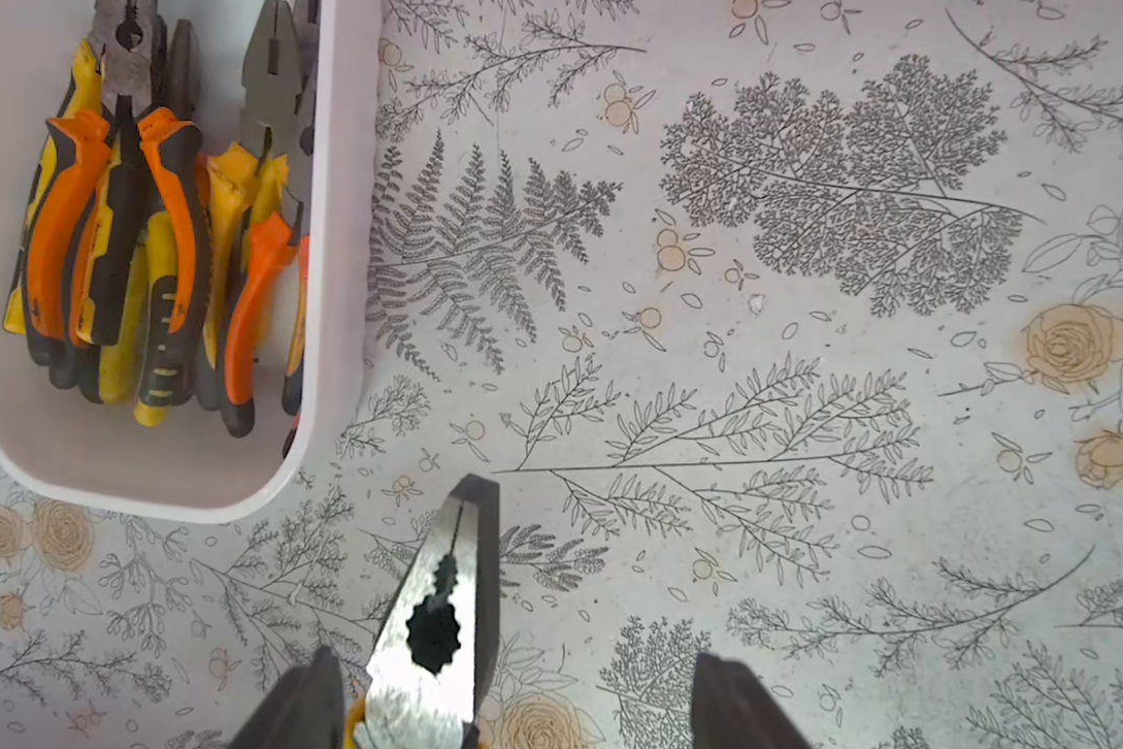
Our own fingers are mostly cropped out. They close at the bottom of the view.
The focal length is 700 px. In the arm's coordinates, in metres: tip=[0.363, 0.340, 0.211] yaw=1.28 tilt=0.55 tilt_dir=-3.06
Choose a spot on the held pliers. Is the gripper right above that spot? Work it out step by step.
Held pliers: at (428, 674)
Spot straight below the gripper: (614, 469)
Error right in the picture ≈ -0.024 m
Error up in the picture ≈ -0.013 m
Picture right, in the arm's axes = (cos(yaw), sin(yaw)) = (cos(1.28), sin(1.28)) = (0.287, 0.958)
Picture up, in the arm's axes = (-sin(yaw), cos(yaw)) = (-0.958, 0.287)
Move = error right * picture right + error up * picture up = -0.024 * (0.287, 0.958) + (-0.013) * (-0.958, 0.287) = (0.006, -0.027) m
Goal = tip + move = (0.363, 0.340) + (0.006, -0.027) = (0.369, 0.313) m
Distance to move = sqrt(0.006^2 + (-0.027)^2) = 0.028 m
Lined up (within 0.02 m)? 0.028 >= 0.02, so no
